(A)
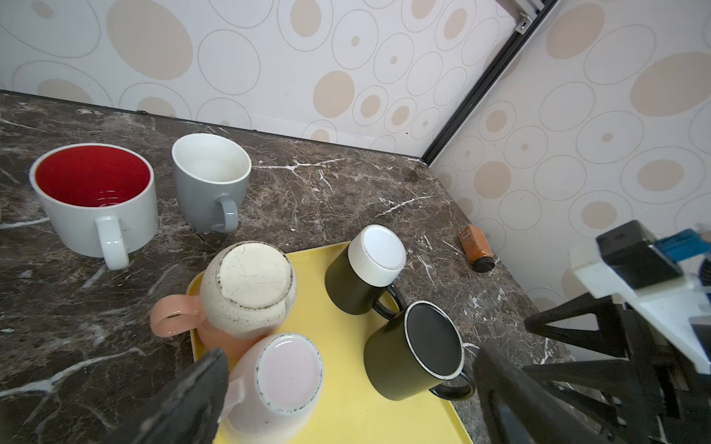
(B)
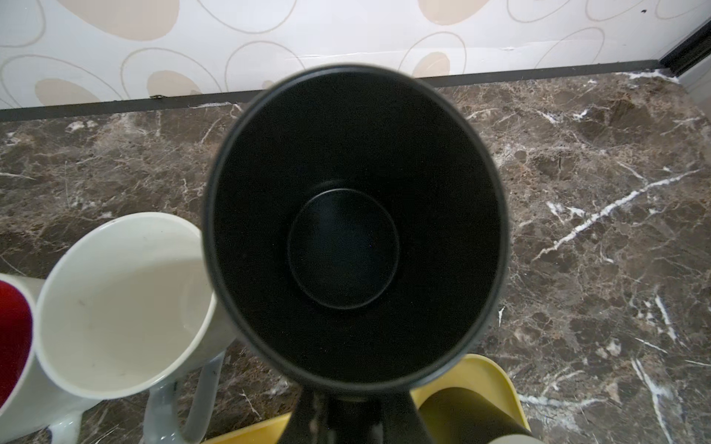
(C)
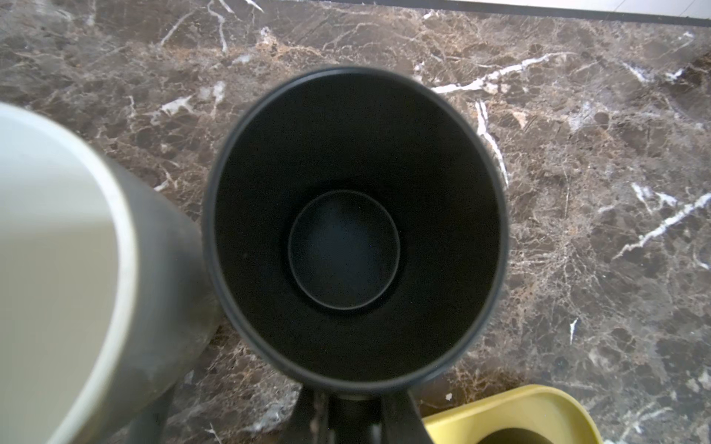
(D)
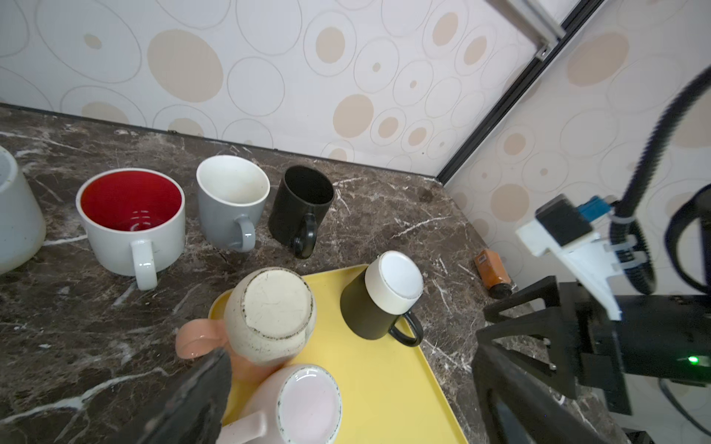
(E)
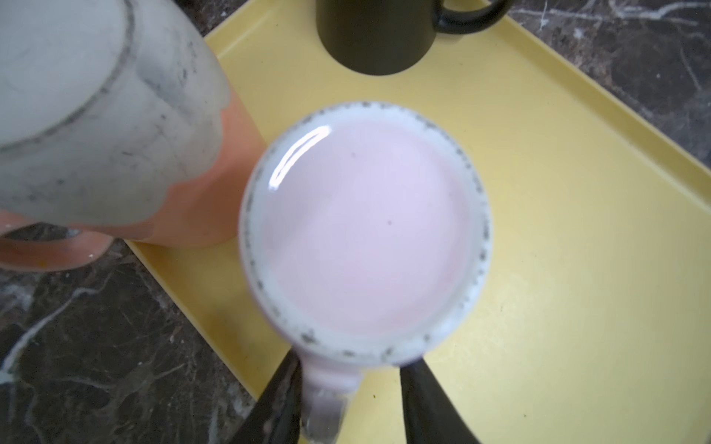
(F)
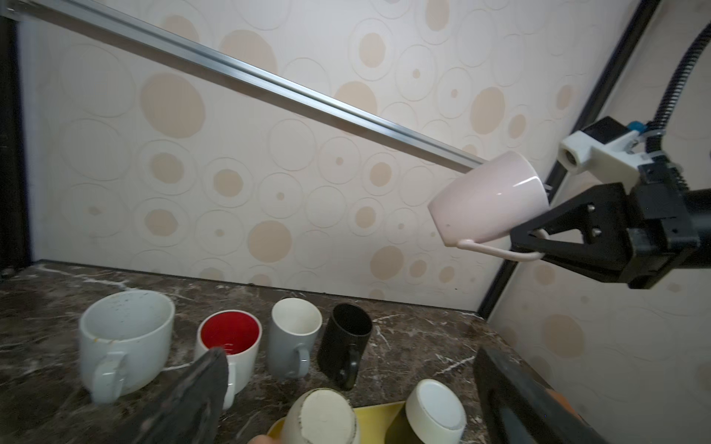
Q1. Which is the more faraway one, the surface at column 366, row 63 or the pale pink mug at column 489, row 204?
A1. I think the surface at column 366, row 63.

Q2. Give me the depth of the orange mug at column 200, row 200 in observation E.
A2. It's about 4.1 inches away.

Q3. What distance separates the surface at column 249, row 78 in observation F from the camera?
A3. Close to 18.1 inches.

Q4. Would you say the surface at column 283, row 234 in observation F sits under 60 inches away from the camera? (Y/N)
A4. Y

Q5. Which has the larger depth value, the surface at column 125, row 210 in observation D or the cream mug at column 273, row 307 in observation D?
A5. The surface at column 125, row 210 in observation D, it's more distant.

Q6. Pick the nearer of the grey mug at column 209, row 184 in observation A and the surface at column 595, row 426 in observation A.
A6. I'd say the grey mug at column 209, row 184 in observation A.

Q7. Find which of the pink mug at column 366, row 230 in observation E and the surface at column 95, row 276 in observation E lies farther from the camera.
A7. The surface at column 95, row 276 in observation E is deeper.

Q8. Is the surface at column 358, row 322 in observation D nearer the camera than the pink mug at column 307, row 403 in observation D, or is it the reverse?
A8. The nearer one is the pink mug at column 307, row 403 in observation D.

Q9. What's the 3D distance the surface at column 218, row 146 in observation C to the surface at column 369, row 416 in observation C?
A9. Just about 6.6 inches.

